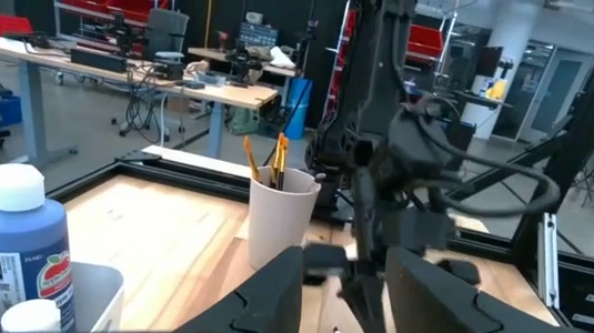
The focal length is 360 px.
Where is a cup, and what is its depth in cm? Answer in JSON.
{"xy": [280, 209], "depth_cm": 40.9}
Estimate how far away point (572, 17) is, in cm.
439.5
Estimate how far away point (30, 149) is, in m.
2.378
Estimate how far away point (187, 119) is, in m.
3.820
